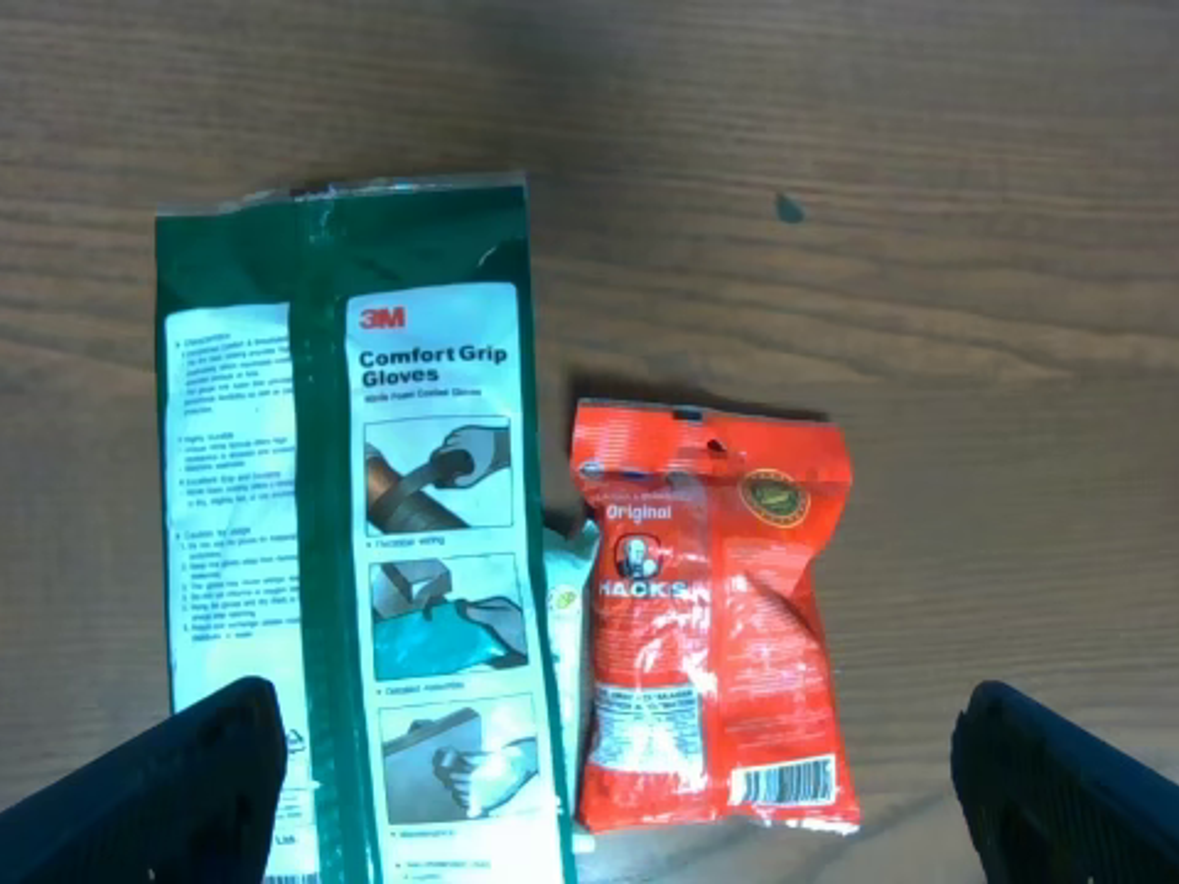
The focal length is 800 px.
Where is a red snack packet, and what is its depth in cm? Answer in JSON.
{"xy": [715, 489], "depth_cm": 30.1}
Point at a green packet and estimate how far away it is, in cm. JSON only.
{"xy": [345, 293], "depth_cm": 28.2}
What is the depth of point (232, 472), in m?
0.277
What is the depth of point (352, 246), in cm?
28.8
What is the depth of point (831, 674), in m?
0.309
